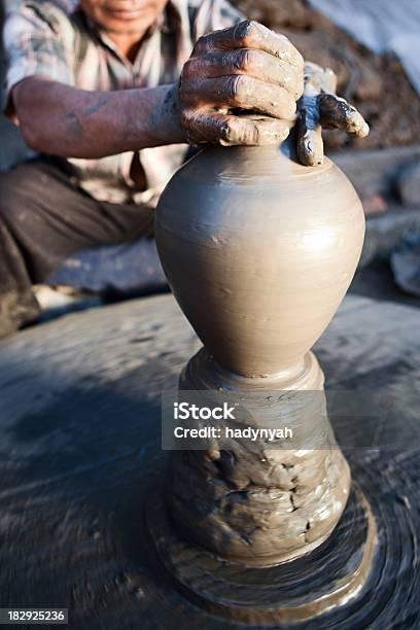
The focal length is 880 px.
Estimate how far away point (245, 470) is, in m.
0.746
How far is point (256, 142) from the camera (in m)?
0.673
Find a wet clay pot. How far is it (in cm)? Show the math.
Location: (260, 341)
Opposite edges: (257, 149), (260, 563)
Apparent size = √((260 - 257)² + (563 - 149)²) = 414 px
Real size ≈ 33.4 cm
Depth = focal length × real size / apparent size = 880 × 33.4 / 414 = 71.0 cm
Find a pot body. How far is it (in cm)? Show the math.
Location: (258, 251)
Opposite edges: (252, 148), (267, 375)
Apparent size = √((267 - 252)² + (375 - 148)²) = 227 px
Real size ≈ 17.8 cm
Depth = focal length × real size / apparent size = 880 × 17.8 / 227 = 69.0 cm
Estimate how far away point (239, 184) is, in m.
0.679
